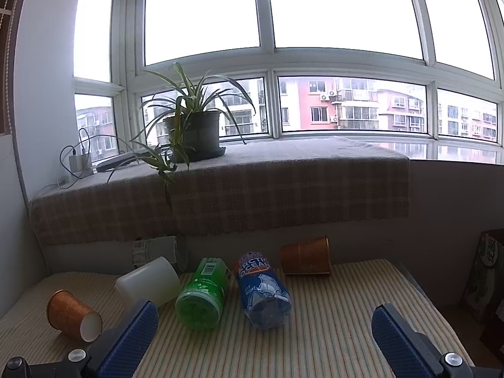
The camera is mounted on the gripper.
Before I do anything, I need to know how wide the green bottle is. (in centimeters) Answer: 6.0 centimetres.
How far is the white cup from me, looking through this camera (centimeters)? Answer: 37.6 centimetres.
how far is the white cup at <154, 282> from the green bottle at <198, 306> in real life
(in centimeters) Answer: 9.3 centimetres.
